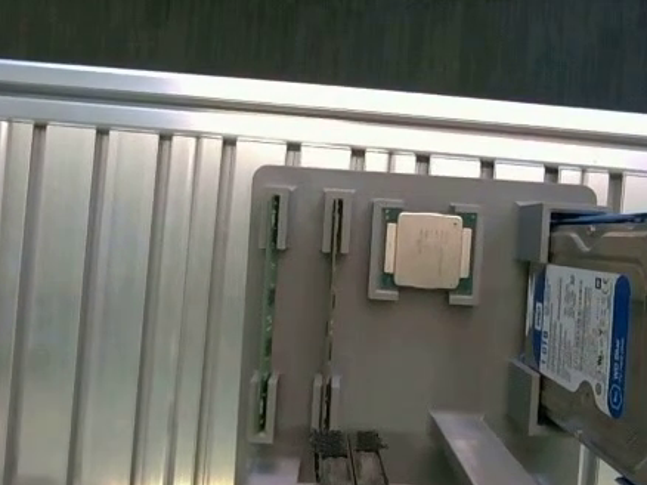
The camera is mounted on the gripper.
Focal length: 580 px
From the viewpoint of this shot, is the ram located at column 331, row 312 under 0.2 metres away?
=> No
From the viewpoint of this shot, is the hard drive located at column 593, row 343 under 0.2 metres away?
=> No
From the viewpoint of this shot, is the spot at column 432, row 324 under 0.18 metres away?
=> No
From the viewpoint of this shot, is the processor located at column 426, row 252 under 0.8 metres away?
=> Yes
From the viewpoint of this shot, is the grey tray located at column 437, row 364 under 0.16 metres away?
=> No
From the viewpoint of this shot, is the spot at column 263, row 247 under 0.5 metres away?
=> Yes
